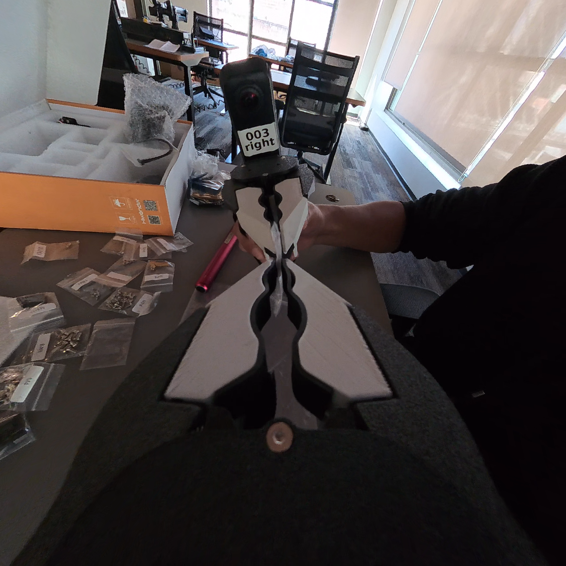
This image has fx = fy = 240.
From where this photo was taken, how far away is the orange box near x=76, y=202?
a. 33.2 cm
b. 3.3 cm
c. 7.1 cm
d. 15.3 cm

a. 33.2 cm

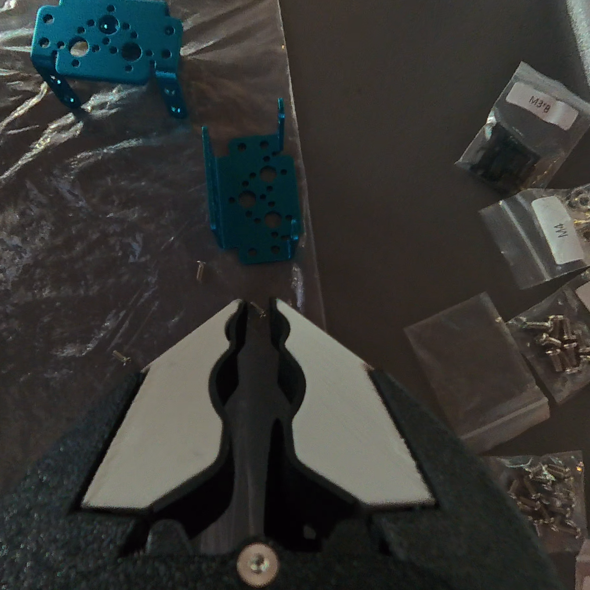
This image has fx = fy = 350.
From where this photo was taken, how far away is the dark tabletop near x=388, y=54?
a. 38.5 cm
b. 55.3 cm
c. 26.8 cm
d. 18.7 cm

d. 18.7 cm

